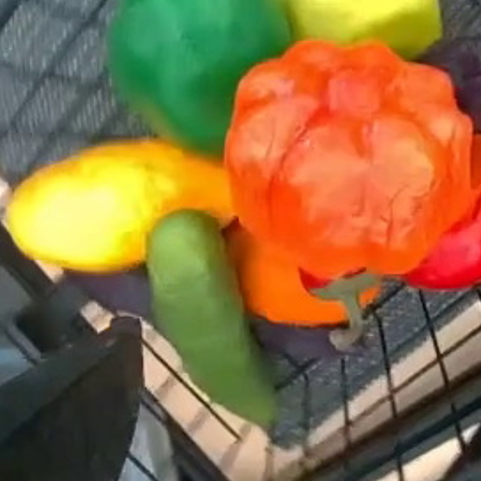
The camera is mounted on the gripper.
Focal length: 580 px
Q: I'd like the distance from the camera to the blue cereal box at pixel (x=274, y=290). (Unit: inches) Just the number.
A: not visible
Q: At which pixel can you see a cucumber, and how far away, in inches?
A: (x=207, y=319), 9.0 inches
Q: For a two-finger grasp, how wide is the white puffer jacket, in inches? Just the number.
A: white puffer jacket not found
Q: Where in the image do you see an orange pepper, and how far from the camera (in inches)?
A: (x=347, y=131), 6.3 inches
